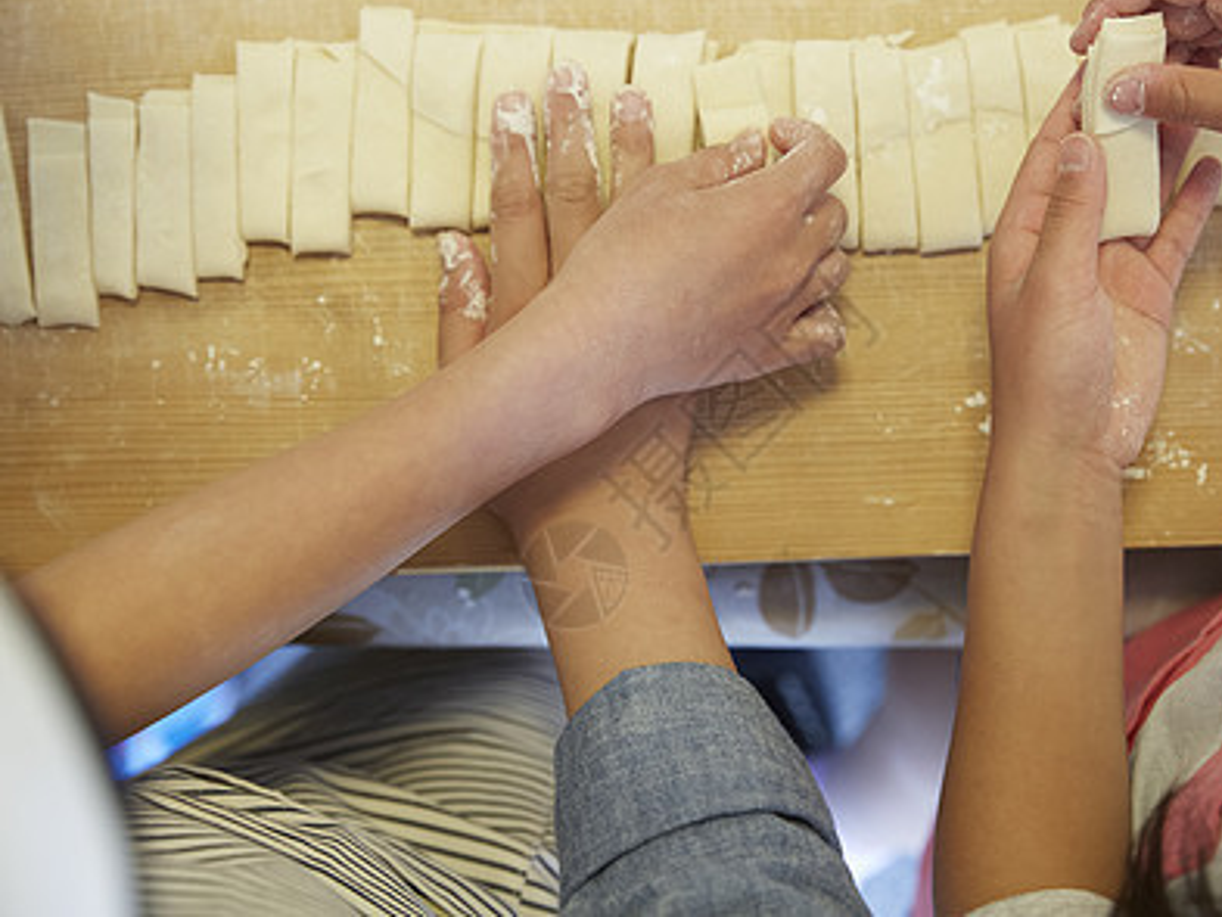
Let me know the depth of the cut dough piece located at [1127, 129]. Give it in centimetres.
=> approximately 50.3 cm
Let's figure out how wide the cut dough piece located at [1127, 129] is. Give it in centimetres.
=> approximately 2.7 cm
From the image, estimate how long the cut dough piece located at [1127, 129] really is. Give it in centimetres.
=> approximately 8.2 cm
